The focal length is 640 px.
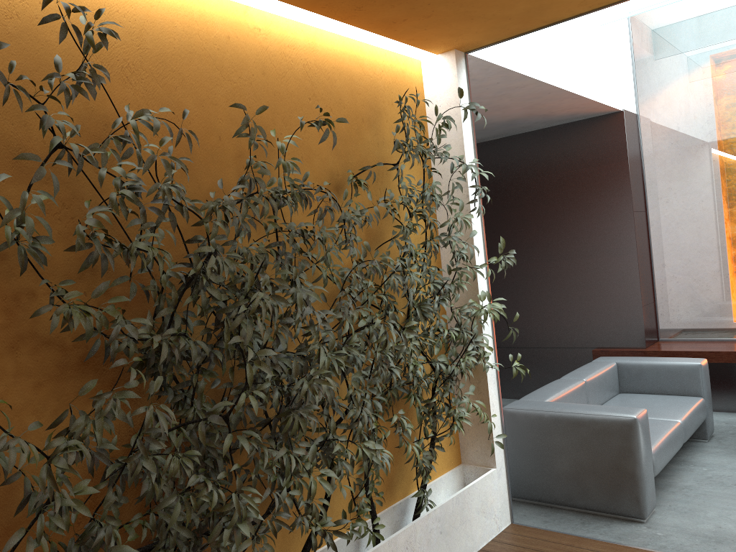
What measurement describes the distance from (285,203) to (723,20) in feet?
18.4

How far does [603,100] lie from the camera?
19.5 feet

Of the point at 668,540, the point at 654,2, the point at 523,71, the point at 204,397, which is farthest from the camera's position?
the point at 654,2

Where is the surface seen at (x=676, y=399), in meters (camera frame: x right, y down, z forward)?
(2.50, 1.00, 5.15)

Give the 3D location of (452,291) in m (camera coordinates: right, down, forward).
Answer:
(0.47, 0.09, 3.57)

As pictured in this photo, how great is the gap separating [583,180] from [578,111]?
2.57ft

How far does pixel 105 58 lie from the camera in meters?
2.40

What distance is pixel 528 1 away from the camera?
3268mm

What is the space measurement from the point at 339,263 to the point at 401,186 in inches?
24.1

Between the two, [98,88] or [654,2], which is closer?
[98,88]

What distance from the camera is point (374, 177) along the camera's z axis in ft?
11.1

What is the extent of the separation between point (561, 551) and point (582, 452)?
68 cm

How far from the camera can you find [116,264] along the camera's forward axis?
238 cm

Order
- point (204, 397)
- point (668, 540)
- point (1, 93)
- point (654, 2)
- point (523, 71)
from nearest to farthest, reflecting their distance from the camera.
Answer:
point (1, 93), point (204, 397), point (668, 540), point (523, 71), point (654, 2)

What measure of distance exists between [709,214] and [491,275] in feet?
7.64

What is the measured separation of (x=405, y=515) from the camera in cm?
360

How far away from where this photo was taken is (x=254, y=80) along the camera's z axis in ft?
9.73

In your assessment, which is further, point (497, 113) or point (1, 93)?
point (497, 113)

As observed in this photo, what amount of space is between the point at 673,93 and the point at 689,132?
0.43 metres

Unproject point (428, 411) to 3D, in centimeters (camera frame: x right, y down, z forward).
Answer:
(33, 74, 346)

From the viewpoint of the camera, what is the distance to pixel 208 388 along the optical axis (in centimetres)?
265

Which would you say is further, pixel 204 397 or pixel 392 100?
pixel 392 100

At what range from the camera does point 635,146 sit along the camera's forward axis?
259 inches
